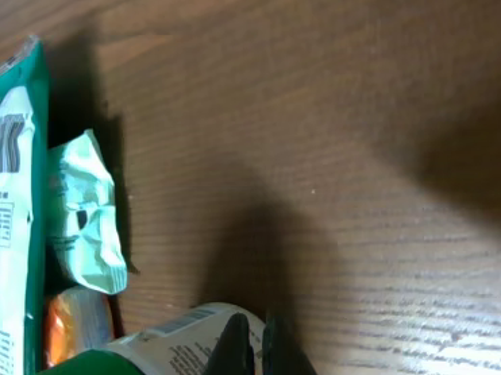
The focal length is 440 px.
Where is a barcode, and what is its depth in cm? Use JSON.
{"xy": [6, 162], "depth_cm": 22.6}
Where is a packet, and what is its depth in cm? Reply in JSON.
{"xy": [81, 205], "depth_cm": 22.1}
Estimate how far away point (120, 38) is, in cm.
22.2
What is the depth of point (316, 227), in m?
0.16
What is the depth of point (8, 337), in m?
0.22
